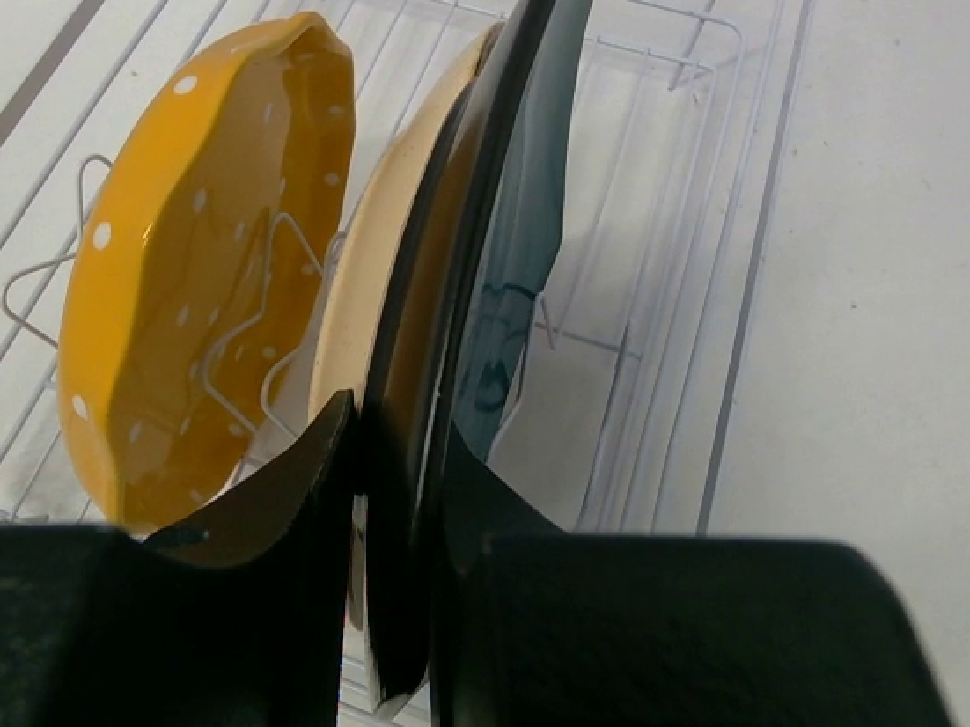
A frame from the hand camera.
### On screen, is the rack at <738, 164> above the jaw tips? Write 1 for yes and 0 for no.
1.

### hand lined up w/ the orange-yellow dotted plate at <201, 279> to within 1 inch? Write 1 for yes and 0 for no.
0

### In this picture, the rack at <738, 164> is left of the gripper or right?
That's right.

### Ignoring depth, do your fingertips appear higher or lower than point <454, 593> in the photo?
The fingertips are higher in the photo.

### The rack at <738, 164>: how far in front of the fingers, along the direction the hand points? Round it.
Estimated 9 inches.

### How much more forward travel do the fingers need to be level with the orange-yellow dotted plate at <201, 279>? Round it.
Still 3 inches.

